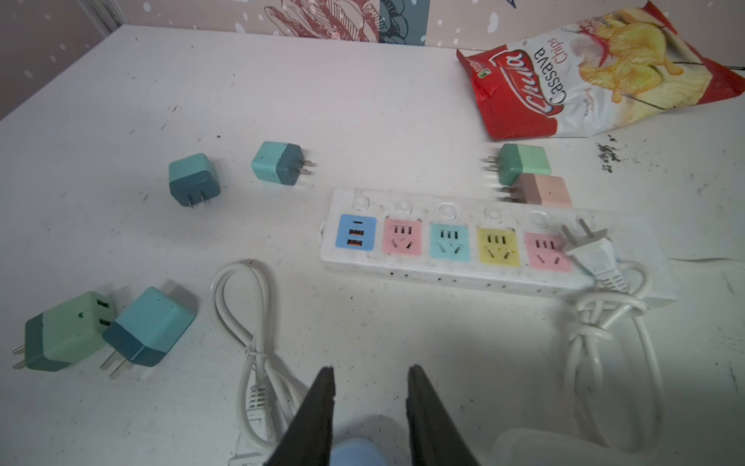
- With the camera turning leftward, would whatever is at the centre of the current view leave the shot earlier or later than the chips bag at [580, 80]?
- later
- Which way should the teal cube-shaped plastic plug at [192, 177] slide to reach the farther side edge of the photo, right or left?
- right
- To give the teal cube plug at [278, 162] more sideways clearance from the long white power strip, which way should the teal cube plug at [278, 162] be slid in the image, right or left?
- left
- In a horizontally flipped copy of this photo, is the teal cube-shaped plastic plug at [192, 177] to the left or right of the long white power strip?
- right
